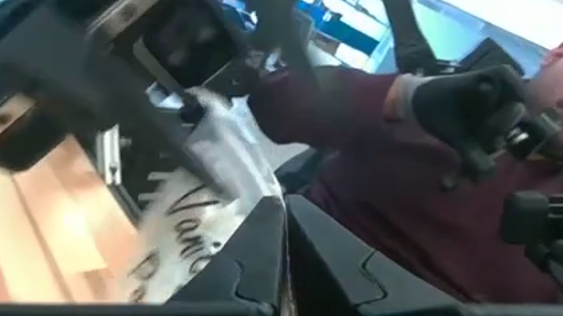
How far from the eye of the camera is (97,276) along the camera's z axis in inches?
14.75

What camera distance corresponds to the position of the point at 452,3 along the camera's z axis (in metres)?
4.848

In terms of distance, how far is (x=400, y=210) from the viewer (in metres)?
0.675

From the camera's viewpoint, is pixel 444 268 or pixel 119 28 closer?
pixel 119 28

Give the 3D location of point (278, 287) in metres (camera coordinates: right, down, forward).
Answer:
(-0.001, 0.019, 0.065)

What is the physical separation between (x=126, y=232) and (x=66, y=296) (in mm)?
110

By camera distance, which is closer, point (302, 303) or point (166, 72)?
point (302, 303)

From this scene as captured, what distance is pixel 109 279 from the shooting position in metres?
0.381

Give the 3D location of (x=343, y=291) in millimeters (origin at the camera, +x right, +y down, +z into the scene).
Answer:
(9, 19, 63)

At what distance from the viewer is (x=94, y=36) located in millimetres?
147

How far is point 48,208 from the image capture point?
0.412 metres

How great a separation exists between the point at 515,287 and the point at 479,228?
0.310 feet

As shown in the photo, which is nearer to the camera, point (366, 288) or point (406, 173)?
point (366, 288)

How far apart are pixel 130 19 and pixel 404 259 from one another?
2.010ft

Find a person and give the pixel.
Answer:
(514, 161)

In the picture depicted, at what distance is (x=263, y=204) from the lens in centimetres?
9.9

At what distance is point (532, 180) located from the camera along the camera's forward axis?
0.659m
